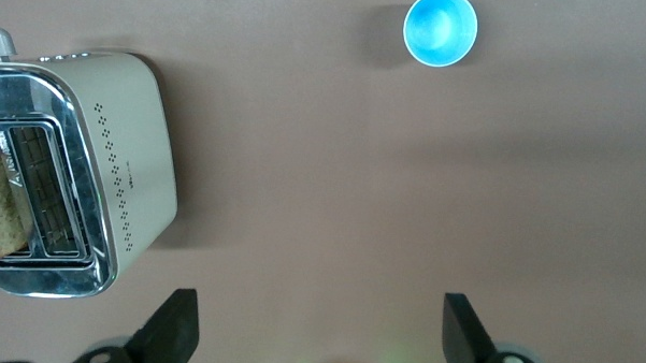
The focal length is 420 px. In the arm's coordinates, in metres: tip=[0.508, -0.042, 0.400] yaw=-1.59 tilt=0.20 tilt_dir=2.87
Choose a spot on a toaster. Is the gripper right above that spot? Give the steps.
Toaster: at (89, 193)
Spot straight below the gripper: (354, 121)
Offset right in the image ~ -0.257 m
Offset up in the image ~ -0.036 m
Image right, in the arm's axes = (cos(yaw), sin(yaw)) = (cos(-1.59), sin(-1.59)) = (-0.019, -1.000)
Image up, in the arm's axes = (-sin(yaw), cos(yaw)) = (1.000, -0.019)
Move = offset right * image right + offset up * image up = -0.257 * (-0.019, -1.000) + (-0.036) * (1.000, -0.019) = (-0.031, 0.258) m
Goal = tip + move = (0.508, -0.042) + (-0.031, 0.258) = (0.477, 0.216) m
Length of the move = sqrt((-0.031)**2 + 0.258**2) = 0.260 m
Lined up (within 0.02 m)? 0.260 >= 0.02, so no
